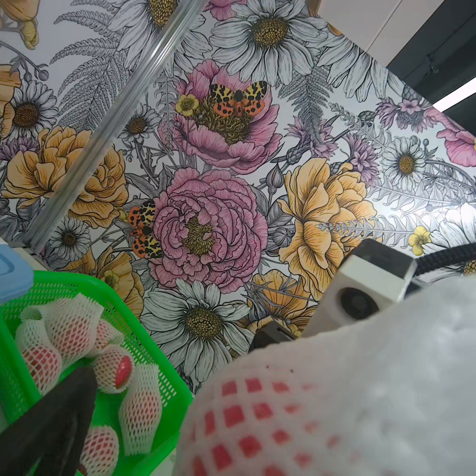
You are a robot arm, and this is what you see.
(1) What is the full left/right, up/down, forward/back move of the jaws toward the green basket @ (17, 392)? Give it in centimeters.
Solution: 26.7 centimetres left; 23.9 centimetres down; 15.4 centimetres forward
